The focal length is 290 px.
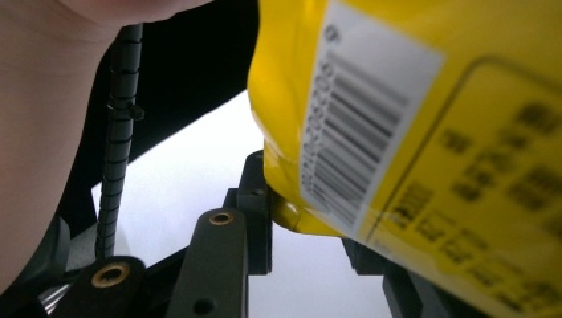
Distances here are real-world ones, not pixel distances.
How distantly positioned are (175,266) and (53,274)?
0.24m

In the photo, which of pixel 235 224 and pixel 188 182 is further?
pixel 188 182

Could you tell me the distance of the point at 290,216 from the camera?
87 millimetres

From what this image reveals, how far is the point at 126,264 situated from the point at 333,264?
18.0 cm

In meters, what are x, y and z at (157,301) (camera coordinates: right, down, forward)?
(-0.027, 0.031, 0.063)

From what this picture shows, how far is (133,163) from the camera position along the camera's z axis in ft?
1.27

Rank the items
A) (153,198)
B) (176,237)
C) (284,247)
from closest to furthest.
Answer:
(284,247) < (176,237) < (153,198)

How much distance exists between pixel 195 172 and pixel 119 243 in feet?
0.34

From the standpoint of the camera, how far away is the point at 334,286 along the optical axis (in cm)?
20.4

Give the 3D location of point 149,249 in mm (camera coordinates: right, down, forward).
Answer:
(-127, 88, 278)

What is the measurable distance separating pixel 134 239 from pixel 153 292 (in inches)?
10.43

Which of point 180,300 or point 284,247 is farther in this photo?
point 284,247

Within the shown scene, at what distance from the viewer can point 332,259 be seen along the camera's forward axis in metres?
0.22

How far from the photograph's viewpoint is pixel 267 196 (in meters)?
0.08

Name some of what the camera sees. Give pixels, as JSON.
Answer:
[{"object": "bag", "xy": [399, 133]}]

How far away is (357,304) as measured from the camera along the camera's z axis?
0.19 metres

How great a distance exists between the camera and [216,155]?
34.6 cm

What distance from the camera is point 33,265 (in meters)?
0.23
